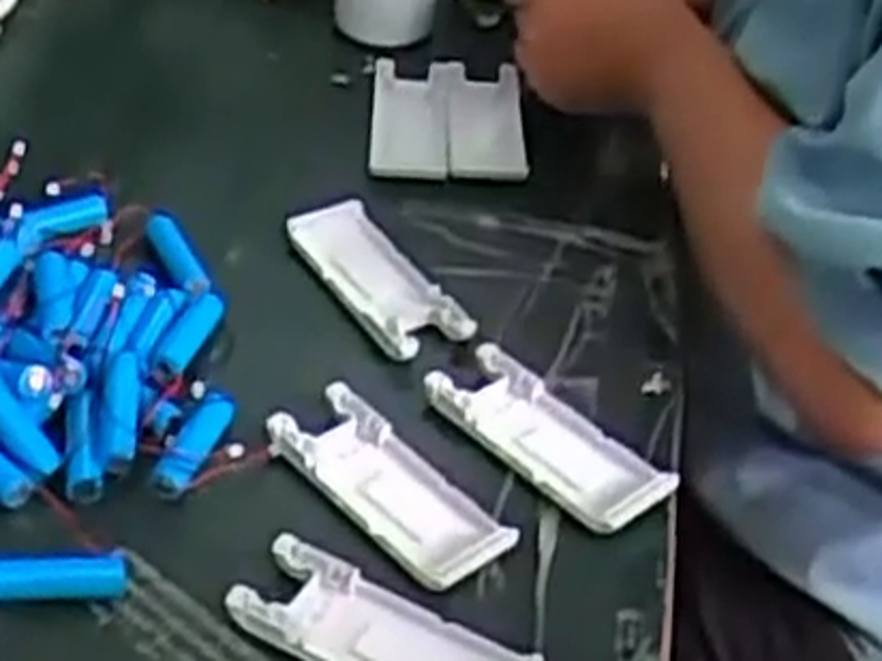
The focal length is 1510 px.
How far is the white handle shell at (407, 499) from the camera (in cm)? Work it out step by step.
Endpoints: (279, 410), (473, 574)
Physical span: about 9.5 cm
Span in the image = sqrt((473 - 279)^2 + (574 - 410)^2) = 254 px
Depth = focal length * physical span / span in the image = 1510 * 9.5 / 254 = 56.5 cm
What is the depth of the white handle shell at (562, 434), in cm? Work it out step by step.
Endpoints: (435, 369), (640, 516)
Physical span: about 9.8 cm
Span in the image = sqrt((640 - 435)^2 + (516 - 369)^2) = 252 px
Depth = focal length * physical span / span in the image = 1510 * 9.8 / 252 = 58.7 cm
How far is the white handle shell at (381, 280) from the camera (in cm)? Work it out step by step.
Endpoints: (327, 203), (459, 342)
Physical span: about 8.3 cm
Span in the image = sqrt((459 - 327)^2 + (342 - 203)^2) = 192 px
Depth = focal length * physical span / span in the image = 1510 * 8.3 / 192 = 65.3 cm
